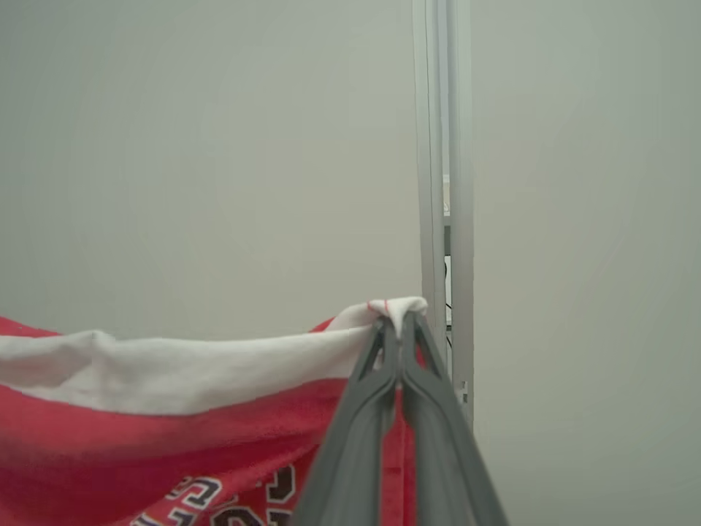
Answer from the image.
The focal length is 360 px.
How far back from the lens is the surface at x=263, y=311 in centimetres? Round it.
About 63 cm.
Camera distance of the surface at x=640, y=402 in centimetres? Round it.
Close to 44 cm.
For the surface at x=410, y=230 and the surface at x=192, y=240, which is farther from the camera?
The surface at x=192, y=240 sits farther back.
So how far away from us is the surface at x=357, y=214 in this picture in centimetres? Round it.
Around 57 cm.
